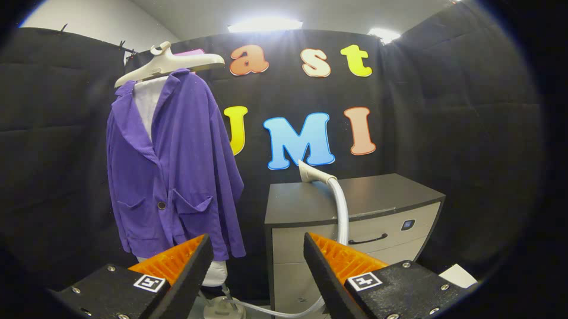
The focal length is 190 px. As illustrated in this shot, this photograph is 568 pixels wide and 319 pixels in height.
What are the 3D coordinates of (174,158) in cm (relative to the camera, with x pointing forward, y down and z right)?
(39.5, -0.3, -24.9)

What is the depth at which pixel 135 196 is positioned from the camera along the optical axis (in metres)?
0.393

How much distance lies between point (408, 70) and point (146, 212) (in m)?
1.504

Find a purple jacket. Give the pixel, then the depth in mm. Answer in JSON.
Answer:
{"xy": [174, 170], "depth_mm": 394}

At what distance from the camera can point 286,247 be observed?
0.415 metres

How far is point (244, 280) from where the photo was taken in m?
0.893

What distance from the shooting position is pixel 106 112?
74.8 centimetres

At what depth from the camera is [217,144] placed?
0.436 metres

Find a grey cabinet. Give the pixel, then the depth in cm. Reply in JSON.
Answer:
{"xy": [346, 217], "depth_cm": 38.7}

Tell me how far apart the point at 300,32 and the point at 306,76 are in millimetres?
386

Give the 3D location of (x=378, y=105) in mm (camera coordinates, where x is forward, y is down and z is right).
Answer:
(1021, -355, 575)

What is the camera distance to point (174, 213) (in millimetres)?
388

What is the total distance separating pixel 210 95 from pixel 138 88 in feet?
0.757

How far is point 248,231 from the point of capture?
957mm

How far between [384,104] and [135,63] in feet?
5.640

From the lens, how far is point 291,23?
93.39 inches

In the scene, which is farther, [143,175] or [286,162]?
[286,162]

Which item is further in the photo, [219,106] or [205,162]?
[219,106]

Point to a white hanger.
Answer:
(169, 66)
